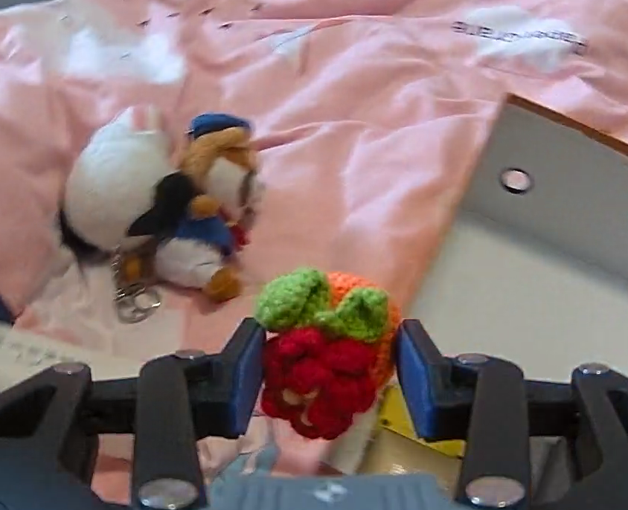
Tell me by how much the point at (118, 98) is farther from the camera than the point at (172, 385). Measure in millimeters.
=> The point at (118, 98) sits deeper in the scene than the point at (172, 385), by 332 mm.
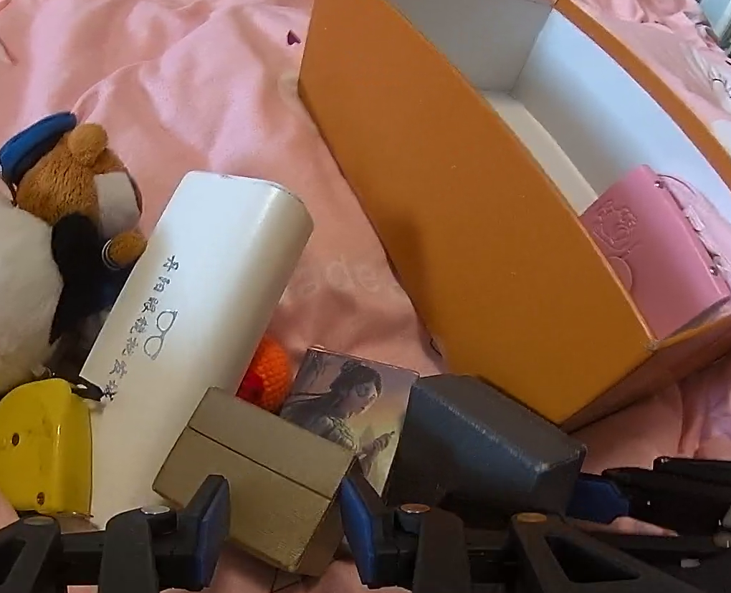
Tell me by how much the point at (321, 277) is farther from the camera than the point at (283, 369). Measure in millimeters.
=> The point at (321, 277) sits deeper in the scene than the point at (283, 369), by 45 mm.
